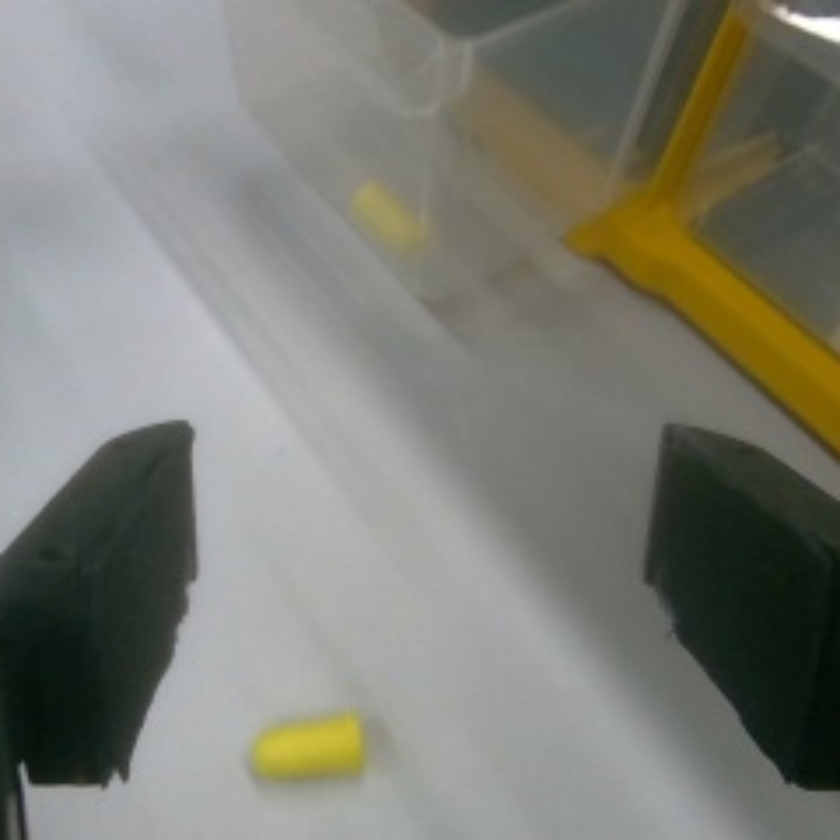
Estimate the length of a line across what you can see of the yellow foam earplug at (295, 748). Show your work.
Actual size ≈ 2.4 cm
Edges: (252, 752), (360, 743)
Apparent size = √((360 - 252)² + (752 - 743)²) = 108 px
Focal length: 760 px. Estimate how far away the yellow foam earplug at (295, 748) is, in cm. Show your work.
Distance from the camera = focal length · actual size / apparent size = 760 · 2.4 / 108 = 16.9 cm
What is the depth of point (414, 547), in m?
0.20
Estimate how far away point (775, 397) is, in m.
0.23
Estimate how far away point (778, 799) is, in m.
0.17
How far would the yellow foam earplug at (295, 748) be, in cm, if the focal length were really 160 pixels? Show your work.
Distance from the camera = focal length · actual size / apparent size = 160 · 2.4 / 108 = 3.6 cm
